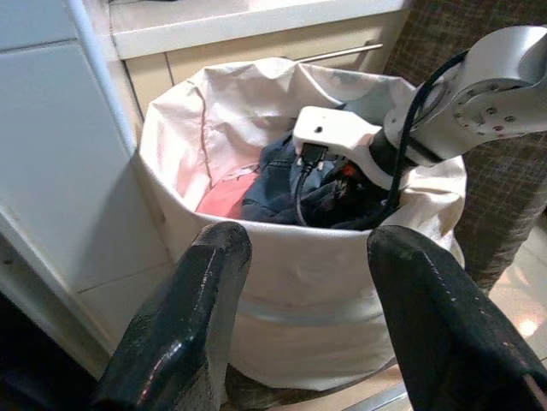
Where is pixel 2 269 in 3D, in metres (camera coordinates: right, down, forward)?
(-0.299, 0.069, 0.375)

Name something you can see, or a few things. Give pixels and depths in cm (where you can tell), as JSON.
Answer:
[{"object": "white bag", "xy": [282, 282]}, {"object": "cabinet", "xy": [256, 48], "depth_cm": 56.5}, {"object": "pink cloth", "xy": [226, 196], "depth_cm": 49.6}, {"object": "white tiled wall", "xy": [60, 163], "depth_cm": 32.6}]

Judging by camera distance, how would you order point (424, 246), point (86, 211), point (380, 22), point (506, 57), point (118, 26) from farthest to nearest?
1. point (380, 22)
2. point (118, 26)
3. point (86, 211)
4. point (506, 57)
5. point (424, 246)

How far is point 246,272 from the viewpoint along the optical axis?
10.4cm

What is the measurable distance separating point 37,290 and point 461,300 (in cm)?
48.8

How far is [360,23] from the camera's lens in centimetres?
61.5

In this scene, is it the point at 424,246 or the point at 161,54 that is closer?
the point at 424,246

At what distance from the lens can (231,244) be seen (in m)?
0.085

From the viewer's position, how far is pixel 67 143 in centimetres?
31.7

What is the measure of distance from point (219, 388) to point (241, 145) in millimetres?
527

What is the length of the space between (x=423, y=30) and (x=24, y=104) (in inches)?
22.86

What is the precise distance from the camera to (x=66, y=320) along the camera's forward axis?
18.63 inches

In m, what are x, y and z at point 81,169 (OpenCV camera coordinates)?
(-0.192, -0.036, 0.339)

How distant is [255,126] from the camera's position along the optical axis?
22.70 inches

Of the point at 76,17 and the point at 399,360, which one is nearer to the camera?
the point at 399,360

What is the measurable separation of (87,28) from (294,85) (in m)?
0.323

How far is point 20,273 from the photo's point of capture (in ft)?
1.280

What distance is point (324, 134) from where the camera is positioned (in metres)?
0.315
